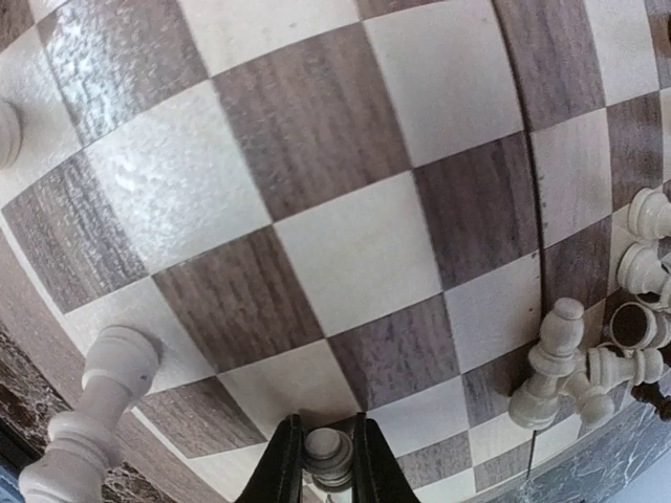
(1) From the camera, how far is the point at (567,179) in mm? No need to be exact.
Solution: around 74 mm
(2) Judging by depth only, is the point at (611,384) nearer to the viewer than the point at (515,443)?
Solution: yep
(3) Measure how far the point at (515,443) and the point at (567,179) are from each other. Give it in mm. No need to be exact.
Solution: around 106 mm
